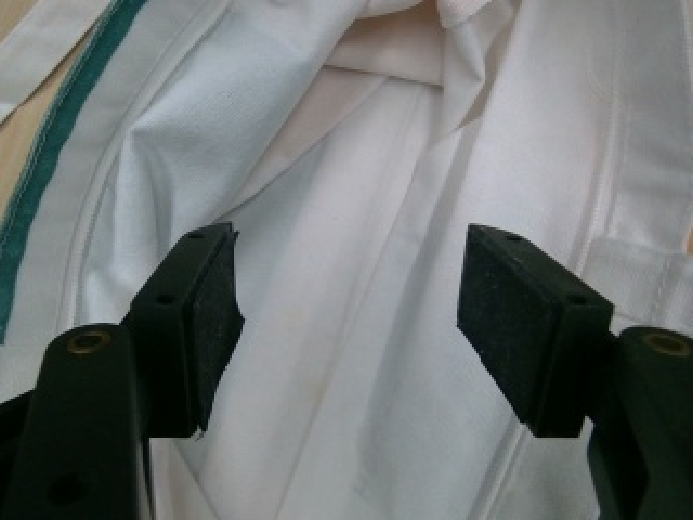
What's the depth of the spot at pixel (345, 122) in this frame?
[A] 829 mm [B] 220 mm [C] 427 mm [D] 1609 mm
B
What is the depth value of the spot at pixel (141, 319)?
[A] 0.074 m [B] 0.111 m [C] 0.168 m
A
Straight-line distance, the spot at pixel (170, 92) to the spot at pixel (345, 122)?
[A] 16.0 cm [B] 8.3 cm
B
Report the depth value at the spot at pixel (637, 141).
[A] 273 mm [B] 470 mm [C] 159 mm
C
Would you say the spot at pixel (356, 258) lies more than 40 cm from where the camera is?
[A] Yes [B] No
B
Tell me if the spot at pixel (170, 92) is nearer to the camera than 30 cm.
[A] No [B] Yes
B
